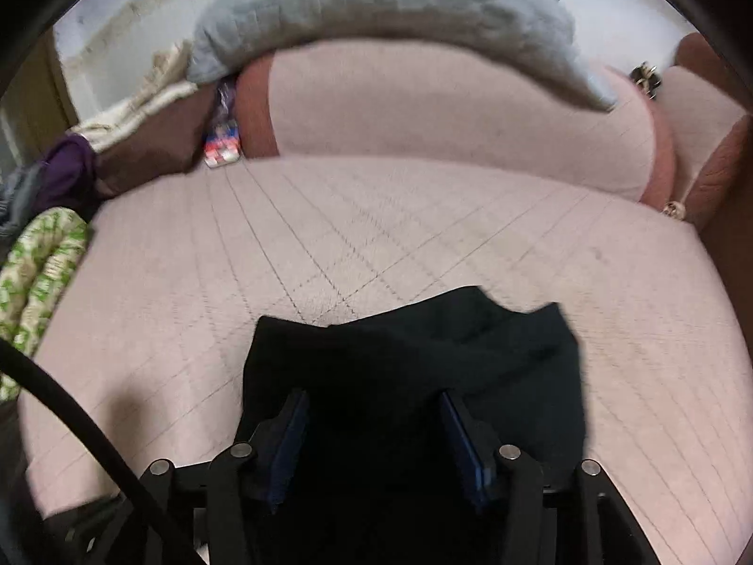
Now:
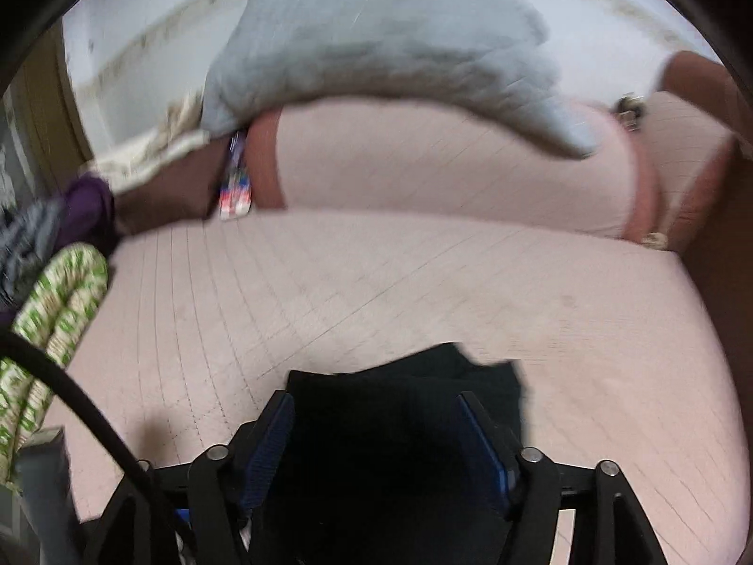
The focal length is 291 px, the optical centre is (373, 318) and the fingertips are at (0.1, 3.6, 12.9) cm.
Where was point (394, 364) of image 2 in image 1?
[405, 311]
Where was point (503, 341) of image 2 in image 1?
[528, 289]
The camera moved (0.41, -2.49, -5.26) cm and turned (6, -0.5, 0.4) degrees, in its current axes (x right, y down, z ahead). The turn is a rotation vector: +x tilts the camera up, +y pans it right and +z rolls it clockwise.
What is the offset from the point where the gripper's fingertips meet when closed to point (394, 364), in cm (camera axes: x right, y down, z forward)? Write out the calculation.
In image 1: (405, 311)
Lens distortion: small
Without the rotation = (405, 311) rotated by (-6, 0.5, -0.4) degrees = (408, 341)
Shift in y = 341 - 364 = -23 px
Pixels from centre = 341 - 318 = 23 px
Depth = (focal length * move down - pixels from centre * move ahead) / shift = (291 * (-2.49) - 23 * (-5.26)) / (-23) = (-724.59 - (-120.98)) / (-23) = -603.61 / (-23) = 26.2 cm
Right of the camera = (x - centre x) * depth / focal length = (394 - 373) * 26.2 / 291 = 1.9 cm
Down from the camera = (y - centre y) * depth / focal length = (364 - 318) * 26.2 / 291 = 4.1 cm
Offset = (right, down, depth) - fingertips = (1.9, 4.1, 26.2) - (0.1, 3.6, 12.9) = (1.8, 0.5, 13.3) cm
Would the fingertips close on that exact spot? no
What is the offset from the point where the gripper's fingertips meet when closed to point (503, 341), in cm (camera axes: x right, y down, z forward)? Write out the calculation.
In image 1: (528, 289)
Lens distortion: too large to triangulate
Depth ~ 28.1 cm
Right of the camera ~ 13.6 cm
Down from the camera ~ 2.4 cm
Offset = (right, down, depth) - fingertips = (13.6, 2.4, 28.1) - (0.1, 3.6, 12.9) = (13.5, -1.2, 15.2) cm
Would the fingertips close on that exact spot? no
